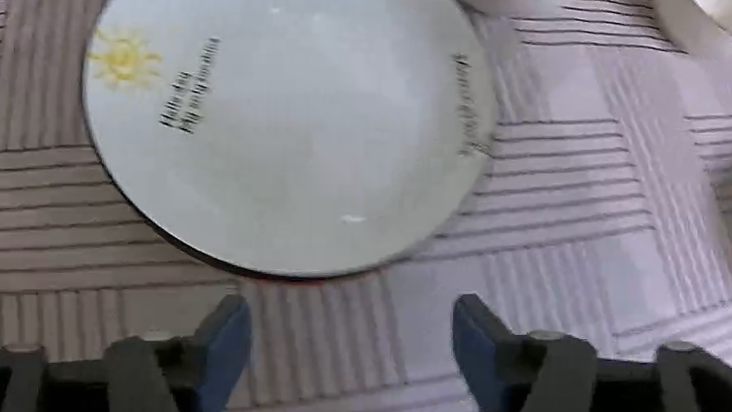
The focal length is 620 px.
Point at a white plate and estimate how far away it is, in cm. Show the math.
Location: (290, 101)
Opposite edges: (84, 99), (494, 99)
Span in pixels = 494 - 84 = 410 px
Actual span ~ 19.7 cm
Depth = focal length * actual span / span in pixels = 620 * 19.7 / 410 = 29.8 cm
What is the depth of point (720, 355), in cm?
32.5
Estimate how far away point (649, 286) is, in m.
0.33
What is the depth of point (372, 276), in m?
0.30
